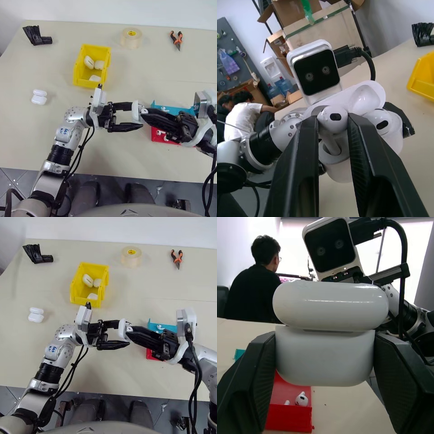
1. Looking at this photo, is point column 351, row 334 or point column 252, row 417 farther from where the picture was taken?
point column 351, row 334
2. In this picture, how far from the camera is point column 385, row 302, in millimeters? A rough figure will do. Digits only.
85
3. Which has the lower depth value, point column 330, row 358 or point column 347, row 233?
point column 330, row 358
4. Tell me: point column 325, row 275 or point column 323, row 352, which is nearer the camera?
point column 323, row 352
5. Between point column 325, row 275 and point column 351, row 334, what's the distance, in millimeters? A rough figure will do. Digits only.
105
